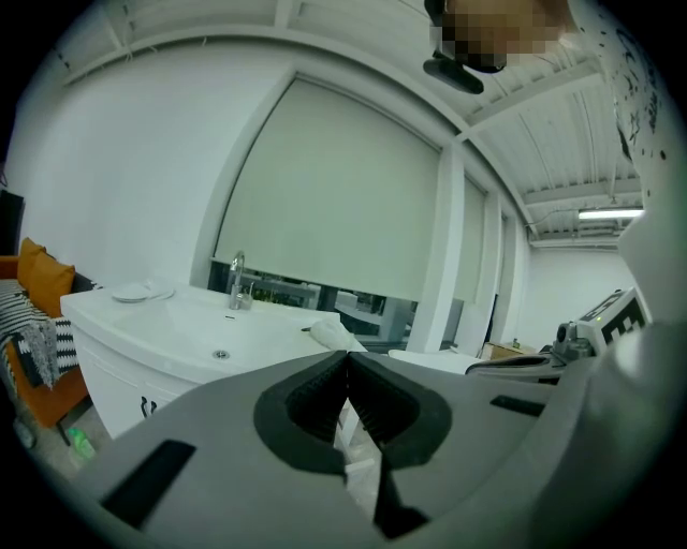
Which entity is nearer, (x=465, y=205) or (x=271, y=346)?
(x=271, y=346)

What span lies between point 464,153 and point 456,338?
7.300ft

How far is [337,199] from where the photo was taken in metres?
1.014

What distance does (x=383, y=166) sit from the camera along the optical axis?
111.6cm

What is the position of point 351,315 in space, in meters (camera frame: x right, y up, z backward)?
(0.081, -0.516, -1.892)

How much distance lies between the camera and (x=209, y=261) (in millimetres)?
779

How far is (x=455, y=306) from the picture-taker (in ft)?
5.918

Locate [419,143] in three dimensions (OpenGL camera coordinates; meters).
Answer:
(0.720, 1.259, -1.241)

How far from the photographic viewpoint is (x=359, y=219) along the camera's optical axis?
3.528 feet

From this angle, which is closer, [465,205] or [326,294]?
[326,294]

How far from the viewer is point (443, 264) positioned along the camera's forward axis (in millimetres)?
1220

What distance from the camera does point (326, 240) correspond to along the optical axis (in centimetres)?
100.9

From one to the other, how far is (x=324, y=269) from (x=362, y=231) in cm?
37.1

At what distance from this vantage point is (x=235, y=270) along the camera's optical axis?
0.519 m

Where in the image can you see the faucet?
(234,282)

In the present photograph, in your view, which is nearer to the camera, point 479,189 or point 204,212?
point 204,212

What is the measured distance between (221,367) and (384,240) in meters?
1.137

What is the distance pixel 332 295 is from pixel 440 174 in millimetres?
1566
